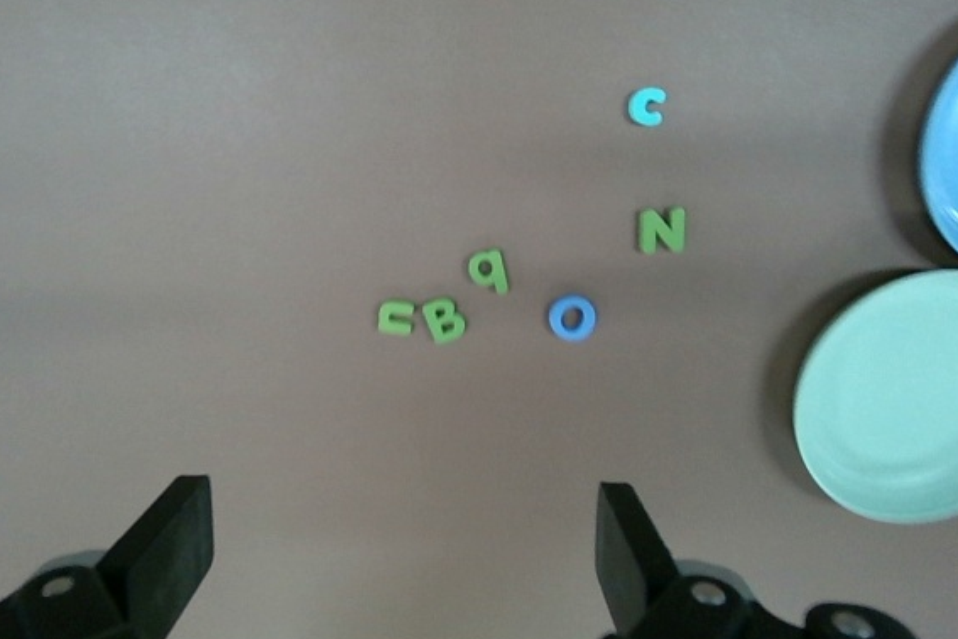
1. How far forward along the gripper's pointing direction does the green letter located at (446, 325) sit relative to the gripper's fingertips (metres)?
Approx. 0.318 m
2. What lateral correction lines the TCP up with the green letter located at (446, 325) (metres)?
0.010 m to the right
